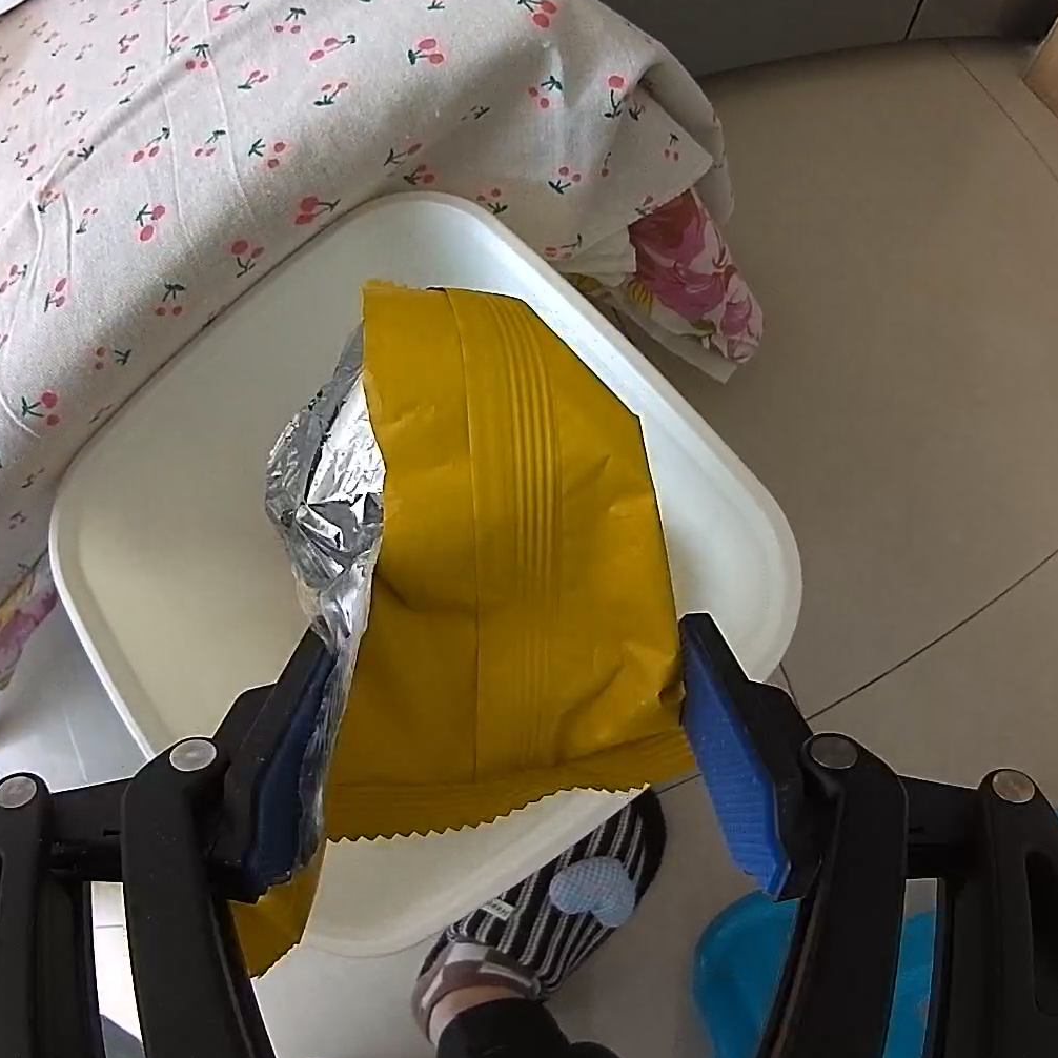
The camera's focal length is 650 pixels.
Is the white bin at pixel <174, 584> sitting left or right of the yellow bag at pixel <519, 659> in the photo?
Left
relative to the camera, is the yellow bag at pixel <519, 659> farther or closer than the white bin at pixel <174, 584>?
Closer
Is the gripper opening of 0.019 meters wide enough to fit around the yellow bag at pixel <519, 659>? (Y/N)
N
